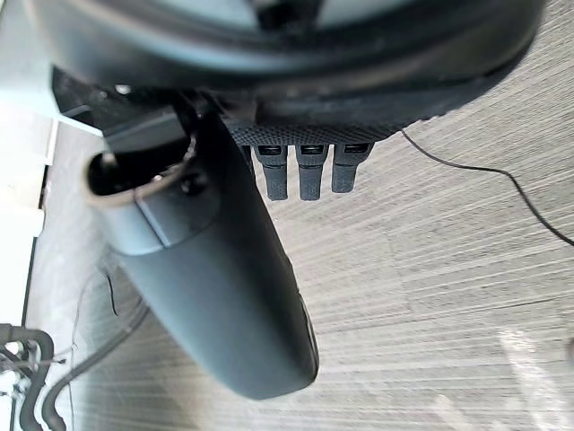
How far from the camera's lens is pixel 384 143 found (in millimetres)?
722

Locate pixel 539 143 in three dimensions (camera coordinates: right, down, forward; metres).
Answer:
(0.484, -0.149, 0.512)

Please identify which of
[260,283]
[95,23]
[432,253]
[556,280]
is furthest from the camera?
[432,253]

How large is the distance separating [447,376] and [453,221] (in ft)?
1.046

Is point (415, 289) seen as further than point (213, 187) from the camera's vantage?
Yes

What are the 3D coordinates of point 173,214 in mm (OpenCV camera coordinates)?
(-20, -1, 47)

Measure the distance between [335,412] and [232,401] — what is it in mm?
396

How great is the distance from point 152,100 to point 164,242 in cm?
2.6

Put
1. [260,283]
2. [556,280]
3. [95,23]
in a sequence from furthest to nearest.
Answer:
[556,280]
[260,283]
[95,23]

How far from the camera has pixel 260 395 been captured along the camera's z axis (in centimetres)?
7.2

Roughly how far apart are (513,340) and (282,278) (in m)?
0.621

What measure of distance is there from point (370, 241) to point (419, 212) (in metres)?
0.137

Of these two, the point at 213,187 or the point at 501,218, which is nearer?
the point at 213,187

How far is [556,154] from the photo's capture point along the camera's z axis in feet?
1.616

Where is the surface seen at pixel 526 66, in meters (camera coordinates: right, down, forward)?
(0.495, -0.320, 0.549)

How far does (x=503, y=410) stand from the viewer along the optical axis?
475 mm

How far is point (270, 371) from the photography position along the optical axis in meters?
0.069

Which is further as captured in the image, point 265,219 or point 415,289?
point 415,289

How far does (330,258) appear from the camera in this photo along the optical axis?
763 millimetres

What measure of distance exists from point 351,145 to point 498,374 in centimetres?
61.0

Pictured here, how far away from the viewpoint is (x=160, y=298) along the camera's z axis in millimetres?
55

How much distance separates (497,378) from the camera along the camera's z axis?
490 millimetres

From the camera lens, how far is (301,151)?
12.8 cm
